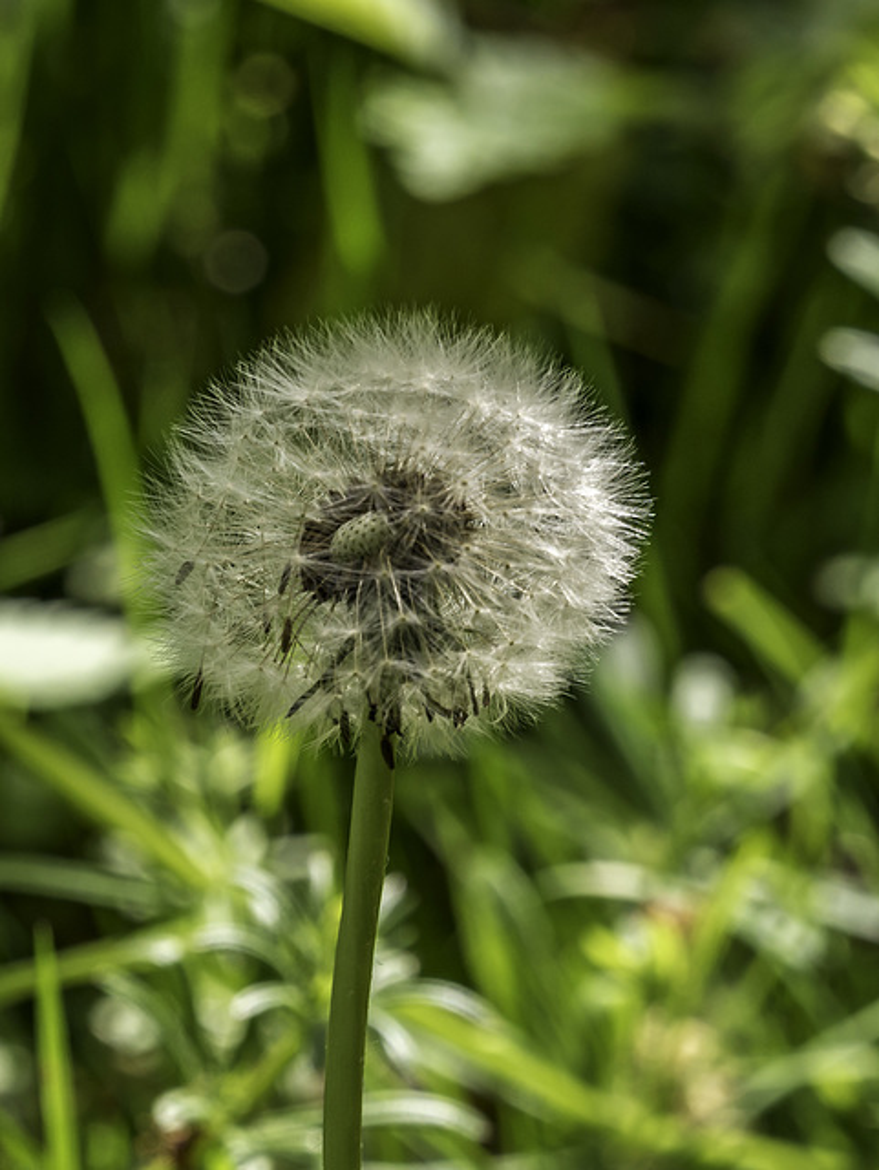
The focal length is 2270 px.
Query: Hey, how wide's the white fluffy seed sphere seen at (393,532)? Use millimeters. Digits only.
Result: 46
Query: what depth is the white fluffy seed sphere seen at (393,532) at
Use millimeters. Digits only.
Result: 197
